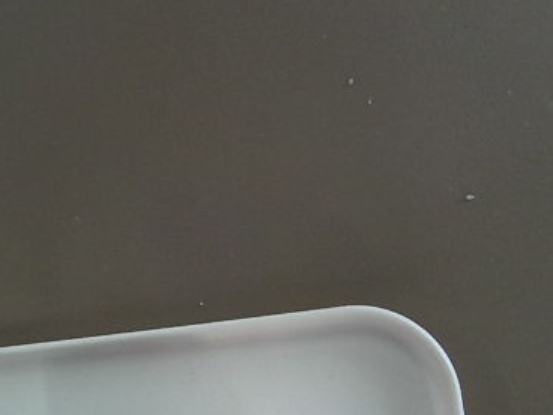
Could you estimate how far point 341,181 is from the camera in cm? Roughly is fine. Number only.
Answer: 27
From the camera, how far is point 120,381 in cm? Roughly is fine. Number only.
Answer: 28
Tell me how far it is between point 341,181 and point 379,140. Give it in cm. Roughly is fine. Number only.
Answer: 2
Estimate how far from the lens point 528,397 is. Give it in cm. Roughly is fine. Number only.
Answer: 25
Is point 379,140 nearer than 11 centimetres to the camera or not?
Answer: no
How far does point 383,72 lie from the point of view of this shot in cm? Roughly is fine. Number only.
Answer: 27
